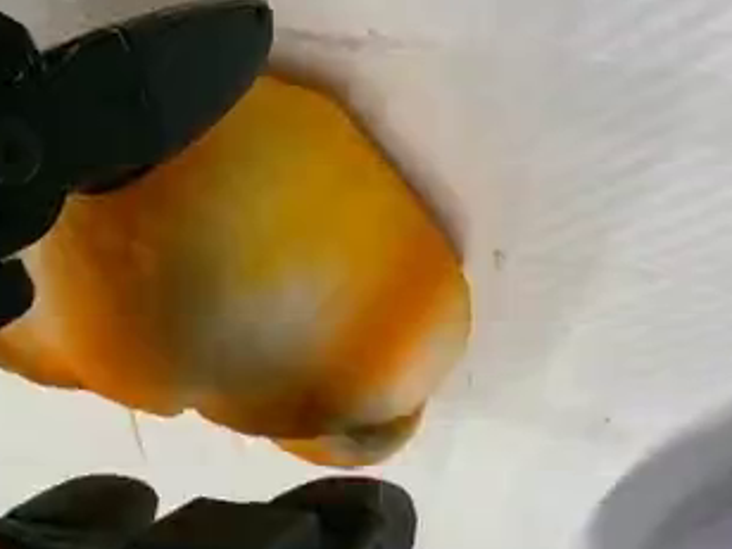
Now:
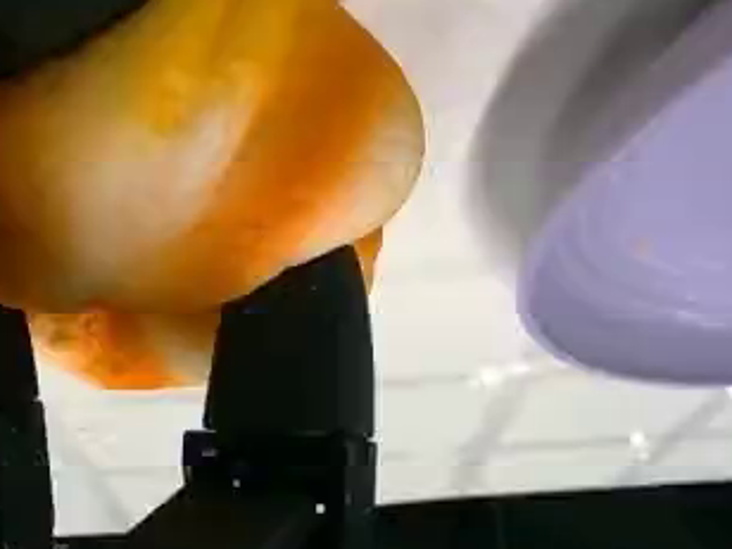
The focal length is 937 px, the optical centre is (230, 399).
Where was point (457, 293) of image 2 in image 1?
out of view
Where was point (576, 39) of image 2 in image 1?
[691, 467]
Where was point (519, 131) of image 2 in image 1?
[634, 516]
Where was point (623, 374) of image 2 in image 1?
out of view
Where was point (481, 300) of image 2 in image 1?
out of view
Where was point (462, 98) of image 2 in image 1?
[590, 480]
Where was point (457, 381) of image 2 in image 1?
out of view
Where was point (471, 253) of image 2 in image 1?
out of view
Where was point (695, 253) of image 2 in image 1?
out of view
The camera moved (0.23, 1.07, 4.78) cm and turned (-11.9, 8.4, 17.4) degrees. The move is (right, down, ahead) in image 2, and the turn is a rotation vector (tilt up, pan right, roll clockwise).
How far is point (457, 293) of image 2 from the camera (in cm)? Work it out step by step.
Same point in image 1: out of view, so can't triangulate
Depth ≈ 26.9 cm
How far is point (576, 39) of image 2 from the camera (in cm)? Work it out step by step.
Same point in image 1: (691, 467)
Lens distortion: small
Corrected for the turn = (691, 467) rotated by (11.9, -8.4, -17.4) degrees = (510, 160)
Parallax in y = 160 - 39 = 121 px
Pixels from centre = 160 - 399 = -239 px
Depth = (focal length × move down - pixels from centre × move ahead) / parallax = (937 × 1.07 - (-239) × 4.78) / 121 = (1002.59 - (-1142.42)) / 121 = 2145.01 / 121 = 17.7 cm
